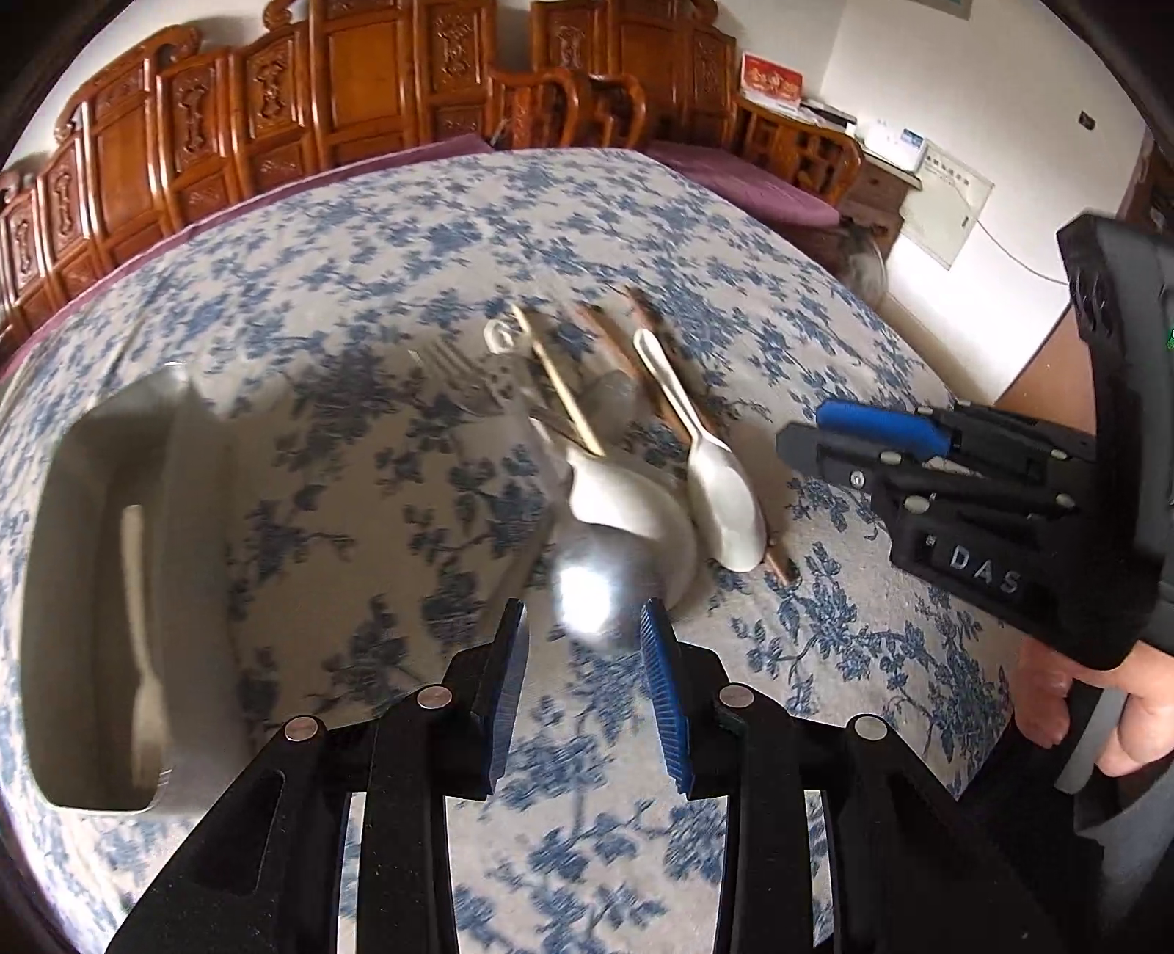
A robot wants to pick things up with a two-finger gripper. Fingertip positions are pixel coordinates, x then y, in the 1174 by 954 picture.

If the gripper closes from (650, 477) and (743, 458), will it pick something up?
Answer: No

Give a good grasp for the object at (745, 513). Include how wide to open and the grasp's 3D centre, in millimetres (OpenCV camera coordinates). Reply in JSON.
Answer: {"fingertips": [[658, 430], [712, 423]], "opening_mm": 32, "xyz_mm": [51, -37, 224]}

